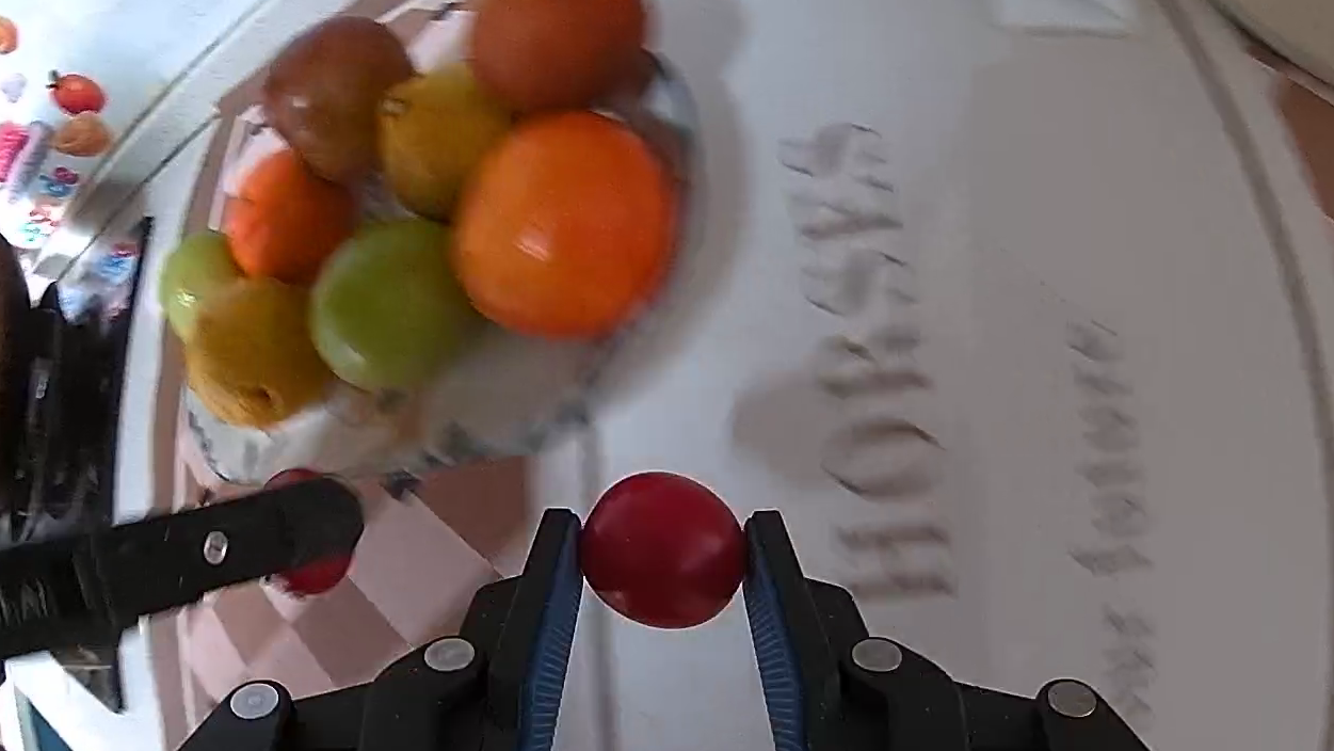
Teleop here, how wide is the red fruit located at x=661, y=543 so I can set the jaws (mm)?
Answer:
31 mm
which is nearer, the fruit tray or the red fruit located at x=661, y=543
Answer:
the red fruit
